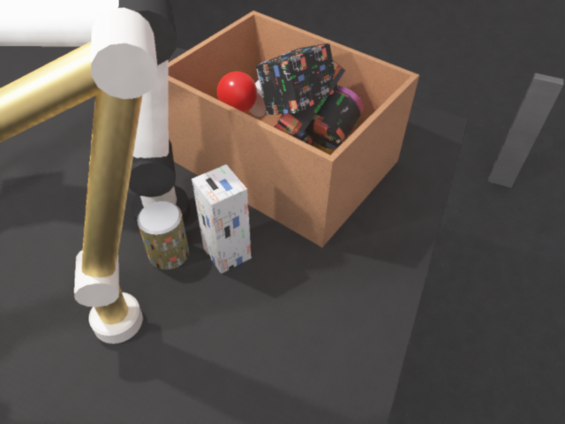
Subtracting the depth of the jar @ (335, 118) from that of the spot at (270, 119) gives 236 millimetres.
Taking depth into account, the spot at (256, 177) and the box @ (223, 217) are 161 millimetres apart.
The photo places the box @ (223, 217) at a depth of 809 millimetres.
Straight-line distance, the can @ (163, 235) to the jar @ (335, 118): 390 millimetres.
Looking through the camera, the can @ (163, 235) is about 839 millimetres away.
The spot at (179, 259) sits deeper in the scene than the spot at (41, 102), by 408 millimetres.
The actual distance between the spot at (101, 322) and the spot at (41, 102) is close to 422 millimetres.
